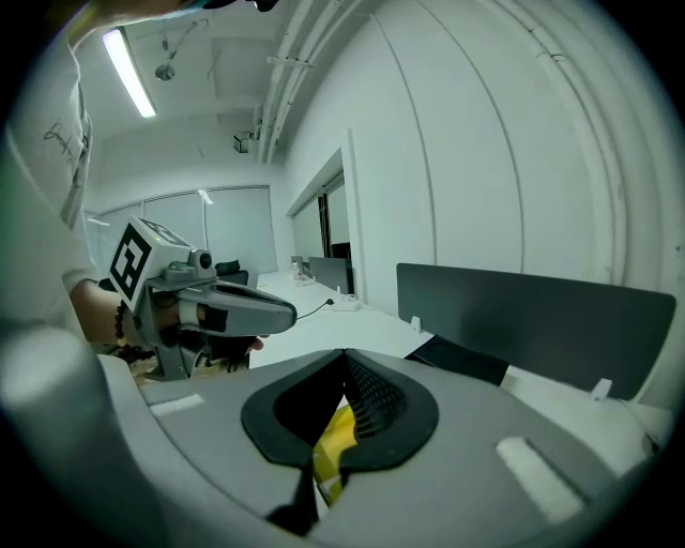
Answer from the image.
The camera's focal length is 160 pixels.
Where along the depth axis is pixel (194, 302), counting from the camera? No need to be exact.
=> 4 in
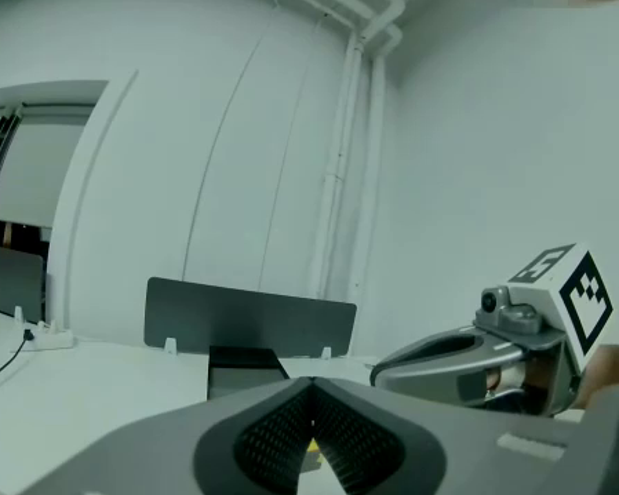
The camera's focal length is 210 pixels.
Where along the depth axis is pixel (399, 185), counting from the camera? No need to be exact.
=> 45 in
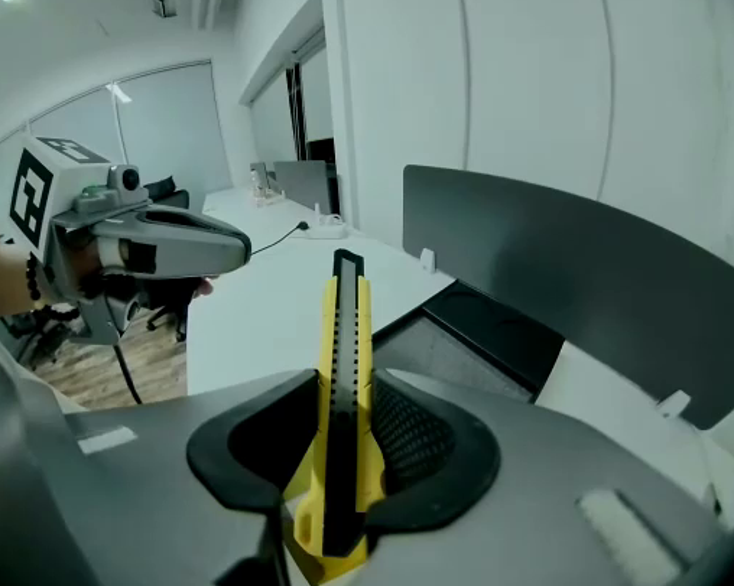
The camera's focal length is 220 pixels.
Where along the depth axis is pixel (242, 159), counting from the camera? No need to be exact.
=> 83 in
